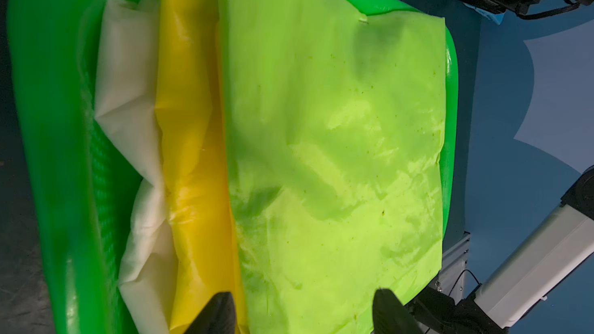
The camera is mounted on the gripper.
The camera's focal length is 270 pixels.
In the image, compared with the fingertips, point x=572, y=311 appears lower.
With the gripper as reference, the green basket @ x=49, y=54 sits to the left.
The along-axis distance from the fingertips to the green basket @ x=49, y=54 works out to 3.6 centimetres.
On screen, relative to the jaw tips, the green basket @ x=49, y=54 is higher.
